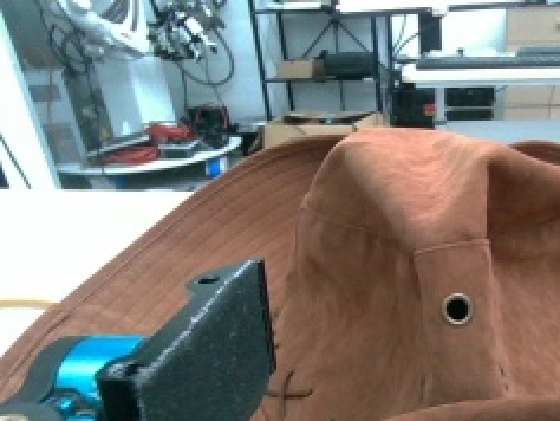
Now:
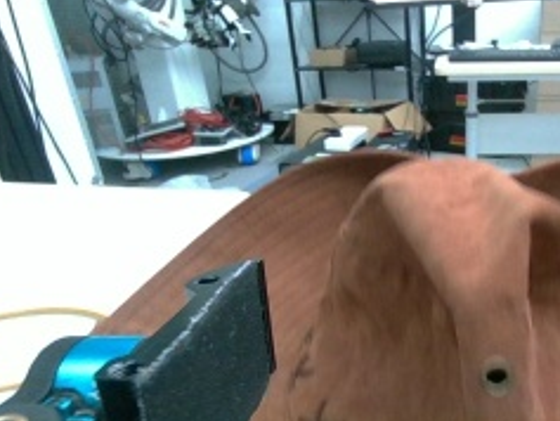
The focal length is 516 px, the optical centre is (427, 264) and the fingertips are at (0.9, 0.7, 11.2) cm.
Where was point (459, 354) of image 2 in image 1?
[421, 293]
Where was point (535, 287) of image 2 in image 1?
[496, 235]
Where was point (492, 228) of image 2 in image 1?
[451, 175]
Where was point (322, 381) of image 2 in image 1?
[289, 353]
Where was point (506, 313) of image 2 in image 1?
[466, 249]
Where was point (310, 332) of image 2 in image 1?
[278, 310]
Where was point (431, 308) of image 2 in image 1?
[395, 266]
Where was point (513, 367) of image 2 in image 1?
[474, 301]
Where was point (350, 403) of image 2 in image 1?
[317, 371]
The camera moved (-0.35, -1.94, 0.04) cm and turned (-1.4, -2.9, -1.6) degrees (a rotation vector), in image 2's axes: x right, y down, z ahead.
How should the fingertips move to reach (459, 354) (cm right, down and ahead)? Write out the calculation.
Same point in image 1: (421, 293)
Lens distortion: small
With the camera's turn undone = (421, 293) rotated by (1.4, 2.9, 1.6) degrees = (446, 281)
Shift in y = 281 − 354 = -73 px
Pixels from centre = 281 − 264 = 17 px
Depth = (focal length × move down − pixels from centre × move ahead) ÷ shift = (516 × (-1.94) − 17 × 0.04) ÷ (-73) = (-1001.04 − 0.68) ÷ (-73) = -1001.72 ÷ (-73) = 13.7 cm
Right of the camera = (x − centre x) × depth ÷ focal length = (459 − 427) × 13.7 ÷ 516 = 0.8 cm
Down from the camera = (y − centre y) × depth ÷ focal length = (354 − 264) × 13.7 ÷ 516 = 2.4 cm
Offset = (right, down, depth) − fingertips = (0.8, 2.4, 13.7) − (0.9, 0.7, 11.2) = (-0.1, 1.7, 2.5) cm
Would closing now pinch that exact spot? no
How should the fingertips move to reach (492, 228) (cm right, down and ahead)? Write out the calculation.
Same point in image 1: (451, 175)
Lens distortion: small
With the camera's turn undone = (451, 175) rotated by (1.4, 2.9, 1.6) degrees = (480, 163)
Shift in y = 163 − 228 = -65 px
Pixels from centre = 163 − 264 = -101 px
Depth = (focal length × move down − pixels from centre × move ahead) ÷ shift = (516 × (-1.94) − (-101) × 0.04) ÷ (-65) = (-1001.04 − (-4.04)) ÷ (-65) = -997 ÷ (-65) = 15.3 cm
Right of the camera = (x − centre x) × depth ÷ focal length = (492 − 427) × 15.3 ÷ 516 = 1.9 cm
Down from the camera = (y − centre y) × depth ÷ focal length = (228 − 264) × 15.3 ÷ 516 = -1.1 cm
Offset = (right, down, depth) − fingertips = (1.9, -1.1, 15.3) − (0.9, 0.7, 11.2) = (1.0, -1.8, 4.1) cm
Would closing now pinch that exact spot? no
